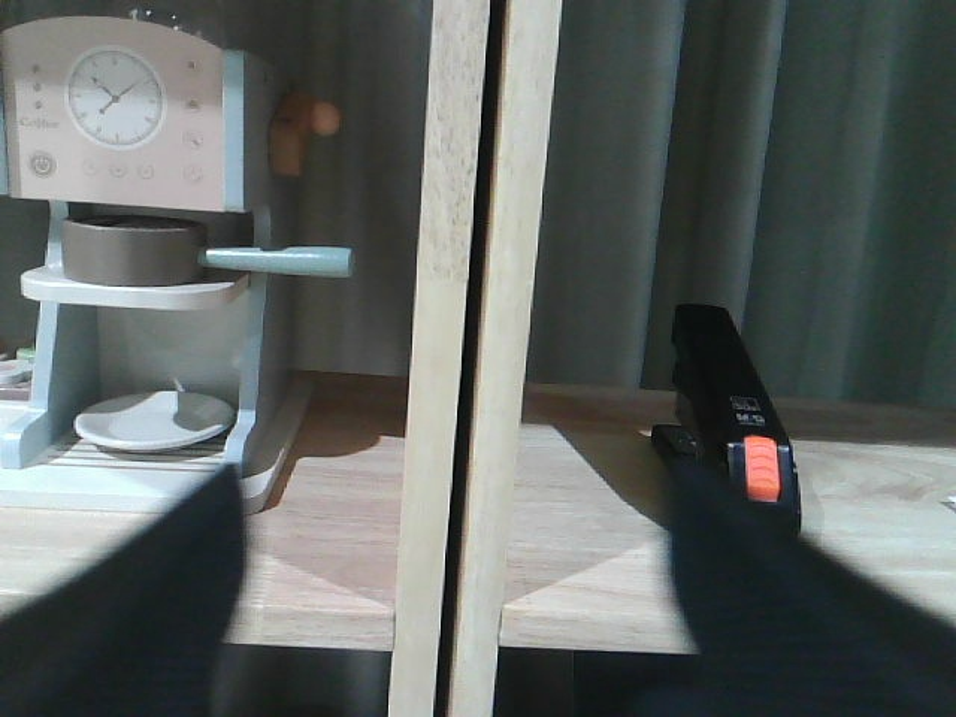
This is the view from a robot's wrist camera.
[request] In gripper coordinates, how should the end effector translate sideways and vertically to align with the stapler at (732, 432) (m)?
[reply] right 0.141 metres, down 0.118 metres
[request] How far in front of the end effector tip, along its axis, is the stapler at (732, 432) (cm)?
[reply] 22.9 centimetres
